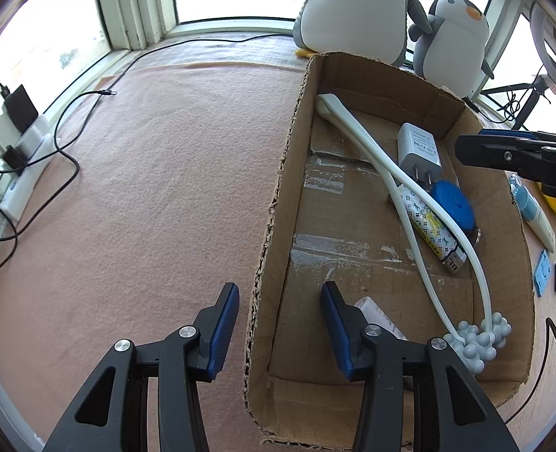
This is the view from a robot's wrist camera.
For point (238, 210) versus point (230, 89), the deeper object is point (230, 89).
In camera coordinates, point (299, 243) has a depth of 14.1 cm.
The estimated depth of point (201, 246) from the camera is 14.2 cm.
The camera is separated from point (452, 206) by 14.1 cm.
